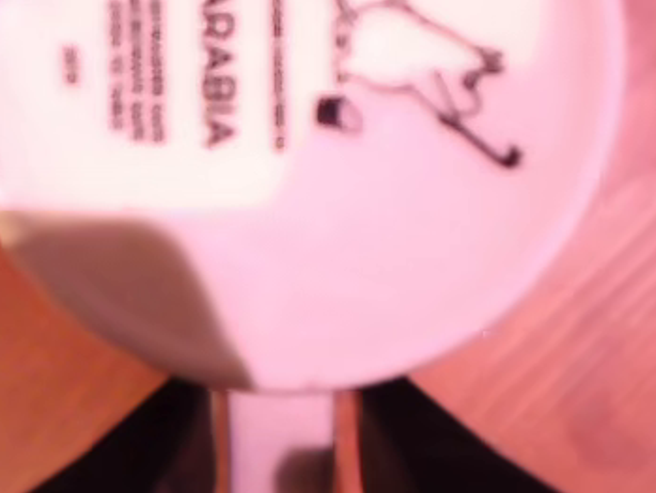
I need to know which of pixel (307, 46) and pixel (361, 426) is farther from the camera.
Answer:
pixel (361, 426)
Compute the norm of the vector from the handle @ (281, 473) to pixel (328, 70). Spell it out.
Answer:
five centimetres
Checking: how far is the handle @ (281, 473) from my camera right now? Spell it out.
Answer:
eleven centimetres
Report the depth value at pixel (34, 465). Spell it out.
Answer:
seventeen centimetres
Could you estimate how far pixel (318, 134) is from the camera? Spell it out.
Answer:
nine centimetres
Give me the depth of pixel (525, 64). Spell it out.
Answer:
nine centimetres
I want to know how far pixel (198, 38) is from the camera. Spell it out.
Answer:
nine centimetres
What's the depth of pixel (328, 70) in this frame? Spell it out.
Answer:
nine centimetres
